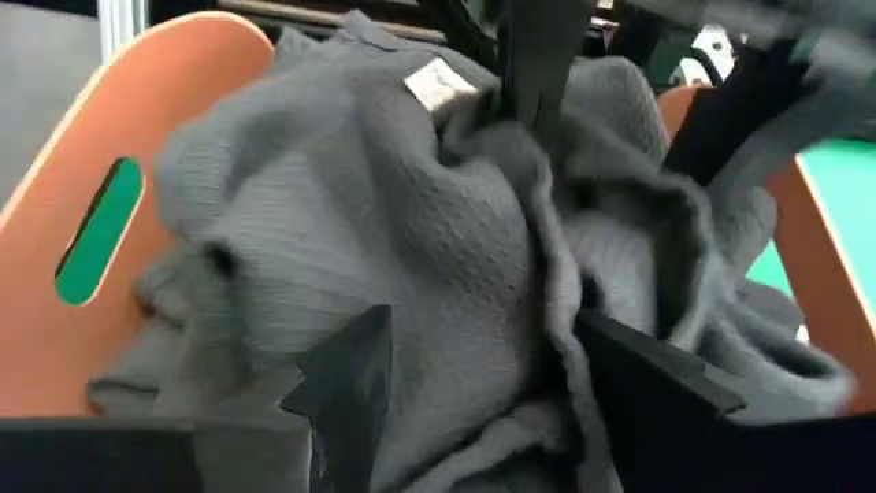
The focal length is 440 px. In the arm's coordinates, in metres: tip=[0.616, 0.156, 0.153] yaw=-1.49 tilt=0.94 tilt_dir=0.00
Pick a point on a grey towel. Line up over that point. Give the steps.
Grey towel: at (371, 260)
Spot straight below the gripper: (488, 323)
Gap right in the image ≈ -0.030 m
Gap up in the image ≈ 0.012 m
Image right, in the arm's axes = (cos(yaw), sin(yaw)) = (cos(-1.49), sin(-1.49)) = (0.081, -0.997)
Image up, in the arm's axes = (-sin(yaw), cos(yaw)) = (0.997, 0.081)
Move = gap right · image right + gap up · image up = -0.030 · (0.081, -0.997) + 0.012 · (0.997, 0.081) = (0.010, 0.031) m
Goal = tip + move = (0.616, 0.156) + (0.010, 0.031) = (0.626, 0.187) m
Distance to move = √(0.010² + 0.031²) = 0.033 m
Lined up before moving (within 0.02 m)? 0.033 ≥ 0.02, so no
